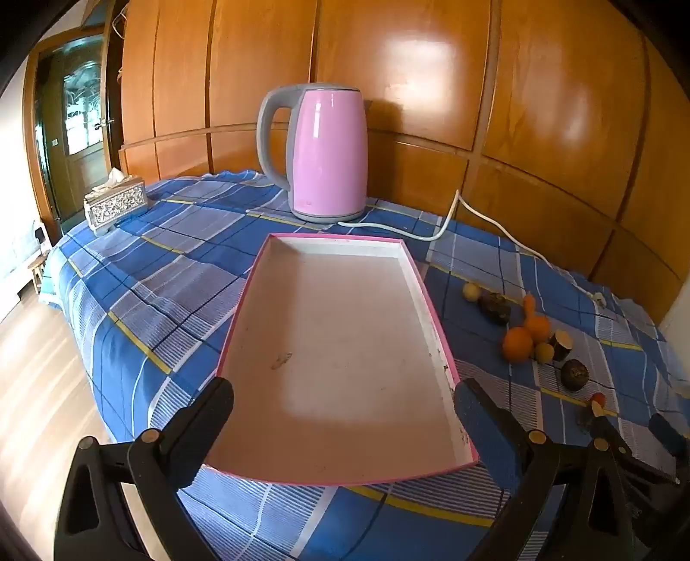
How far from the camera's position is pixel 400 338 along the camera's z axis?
0.831 feet

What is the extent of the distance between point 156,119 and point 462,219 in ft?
3.689

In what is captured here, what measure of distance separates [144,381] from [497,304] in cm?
39.8

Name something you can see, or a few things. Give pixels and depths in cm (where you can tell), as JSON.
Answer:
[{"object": "tissue box", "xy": [116, 202]}, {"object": "pink kettle", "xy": [327, 151], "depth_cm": 36.3}, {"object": "pink-rimmed shallow tray", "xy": [276, 241], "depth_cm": 34.3}]

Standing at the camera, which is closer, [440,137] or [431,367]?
[431,367]

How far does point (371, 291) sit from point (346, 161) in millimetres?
226

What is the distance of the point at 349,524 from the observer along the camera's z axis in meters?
0.132

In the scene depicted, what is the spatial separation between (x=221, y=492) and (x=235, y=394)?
0.084 meters

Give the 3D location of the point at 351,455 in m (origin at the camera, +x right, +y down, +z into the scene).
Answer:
(0.006, 0.110, 0.166)

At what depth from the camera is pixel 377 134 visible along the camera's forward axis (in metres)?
0.483

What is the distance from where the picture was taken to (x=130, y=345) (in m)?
0.215

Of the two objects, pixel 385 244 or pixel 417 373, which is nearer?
pixel 417 373

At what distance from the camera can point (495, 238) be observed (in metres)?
0.459

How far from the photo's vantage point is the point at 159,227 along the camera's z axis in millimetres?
432

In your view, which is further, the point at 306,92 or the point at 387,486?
the point at 306,92

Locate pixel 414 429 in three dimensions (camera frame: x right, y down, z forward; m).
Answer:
(0.055, 0.099, 0.183)

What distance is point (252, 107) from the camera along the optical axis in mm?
536

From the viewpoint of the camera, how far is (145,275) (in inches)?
12.11
